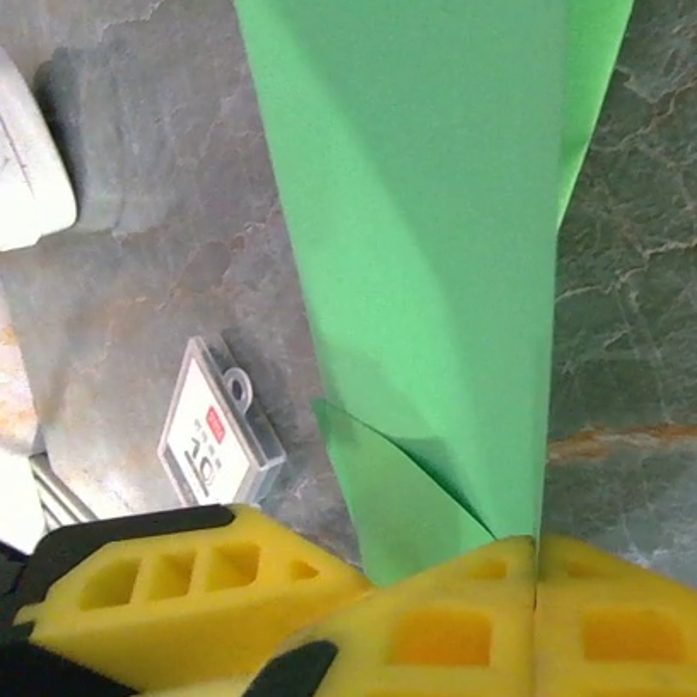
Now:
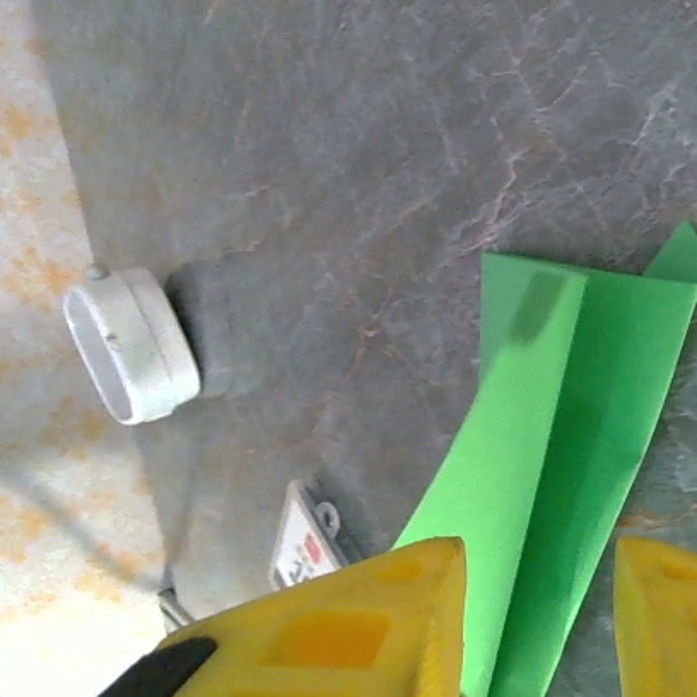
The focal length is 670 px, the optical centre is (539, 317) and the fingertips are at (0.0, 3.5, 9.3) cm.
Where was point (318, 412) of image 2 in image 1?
[233, 251]
